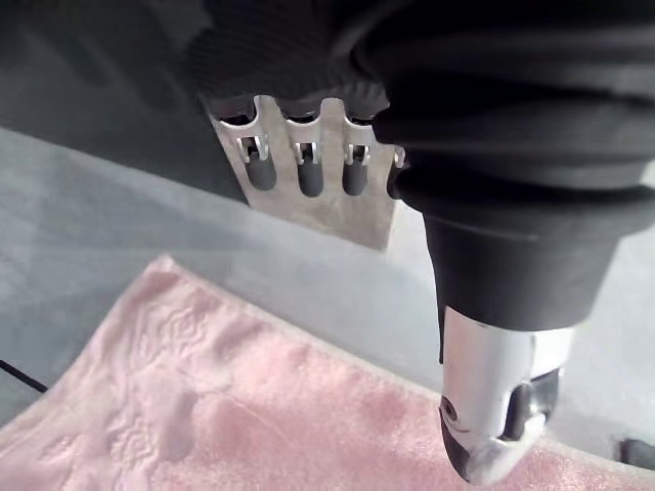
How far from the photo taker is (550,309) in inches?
2.57

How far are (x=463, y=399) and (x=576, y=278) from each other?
42 millimetres

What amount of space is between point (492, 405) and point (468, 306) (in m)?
0.028

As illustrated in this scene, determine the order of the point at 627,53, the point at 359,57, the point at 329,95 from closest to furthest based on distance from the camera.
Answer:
1. the point at 627,53
2. the point at 359,57
3. the point at 329,95

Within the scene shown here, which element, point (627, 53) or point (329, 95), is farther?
point (329, 95)

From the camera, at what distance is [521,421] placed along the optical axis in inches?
3.06

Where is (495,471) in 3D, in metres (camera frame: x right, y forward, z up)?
(0.045, 0.088, -0.061)

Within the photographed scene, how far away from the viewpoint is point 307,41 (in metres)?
0.063

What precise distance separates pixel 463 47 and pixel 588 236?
0.128 ft

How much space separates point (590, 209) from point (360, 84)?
0.053m

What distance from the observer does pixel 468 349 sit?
0.253ft

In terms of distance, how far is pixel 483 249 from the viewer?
63 millimetres

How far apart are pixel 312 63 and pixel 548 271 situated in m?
0.066

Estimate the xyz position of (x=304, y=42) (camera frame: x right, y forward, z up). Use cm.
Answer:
(-0.7, 6.4, 4.4)

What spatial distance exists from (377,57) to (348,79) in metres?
0.014

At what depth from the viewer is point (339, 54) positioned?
0.209 feet

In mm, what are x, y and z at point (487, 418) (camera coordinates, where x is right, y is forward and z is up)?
(39, 81, -42)

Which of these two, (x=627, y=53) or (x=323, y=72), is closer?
(x=627, y=53)

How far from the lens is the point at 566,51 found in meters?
0.042

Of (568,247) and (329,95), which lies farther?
(329,95)

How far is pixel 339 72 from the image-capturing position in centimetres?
6.9

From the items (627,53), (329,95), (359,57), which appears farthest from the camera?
(329,95)

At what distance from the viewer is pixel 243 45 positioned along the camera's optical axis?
0.071 metres
